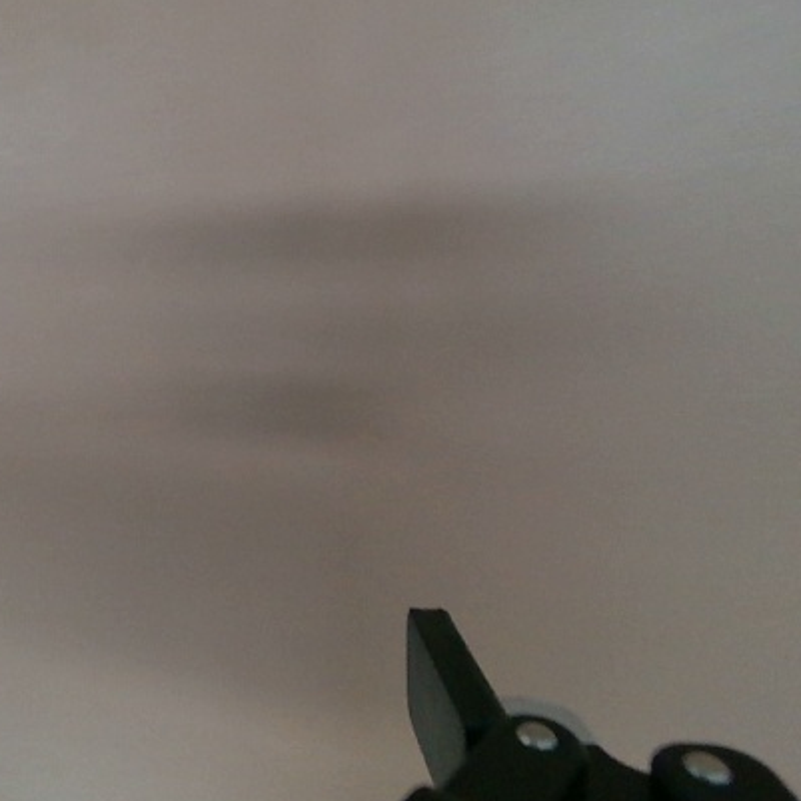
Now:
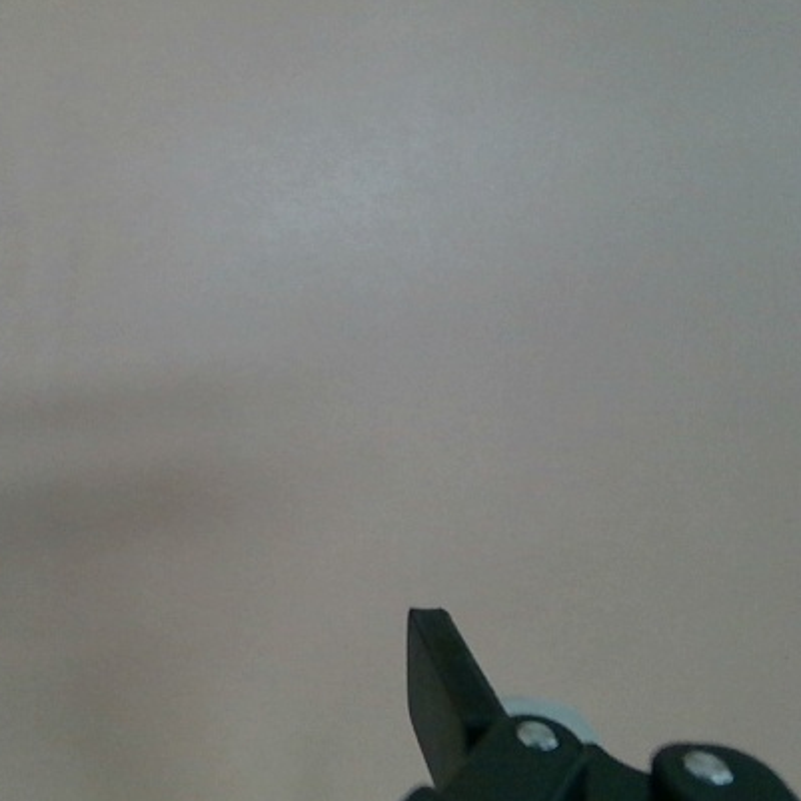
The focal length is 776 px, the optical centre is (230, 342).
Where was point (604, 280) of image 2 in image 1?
out of view
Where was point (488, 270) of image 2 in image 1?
out of view
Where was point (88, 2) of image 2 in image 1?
out of view
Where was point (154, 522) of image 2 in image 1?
[478, 630]
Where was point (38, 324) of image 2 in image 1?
[327, 307]
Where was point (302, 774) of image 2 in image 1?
out of view
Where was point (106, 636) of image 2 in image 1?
[384, 759]
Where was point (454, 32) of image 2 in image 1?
out of view
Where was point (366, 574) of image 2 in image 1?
out of view
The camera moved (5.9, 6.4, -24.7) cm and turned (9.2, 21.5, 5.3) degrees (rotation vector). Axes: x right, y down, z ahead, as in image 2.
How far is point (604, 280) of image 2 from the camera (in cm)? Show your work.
Match in image 1: out of view, so can't triangulate
Depth ≈ 62.7 cm
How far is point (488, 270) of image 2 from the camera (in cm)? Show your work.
Match in image 1: out of view, so can't triangulate
Depth ≈ 62.8 cm
